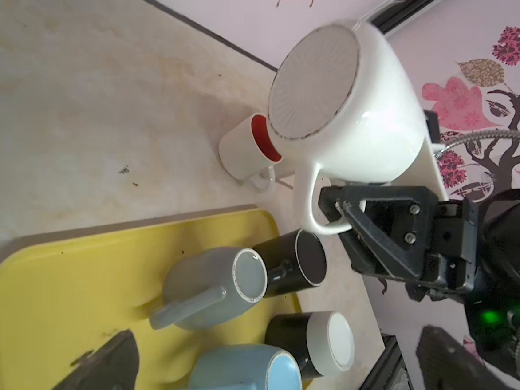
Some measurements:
Query: Is the white mug located at (345,112) left or right of the gripper, and by how much?
Result: Right: 3.9 cm
Query: Where's the tray located at (76,290) relative to the claw, left or right?
Result: Left
Query: The gripper must shift which way to line up with the handle located at (176,310), left or right?
Result: Left
Query: Along the approach direction, how far must the gripper still advance to reach the white mug located at (345,112)?
Result: 10.2 cm
Query: How far past the fingertips, in the pointing direction, is the tray located at (76,290)?
Result: 14.1 cm
Query: Up or down in my own frame, to aim at the white mug located at (345,112)?
Result: Up
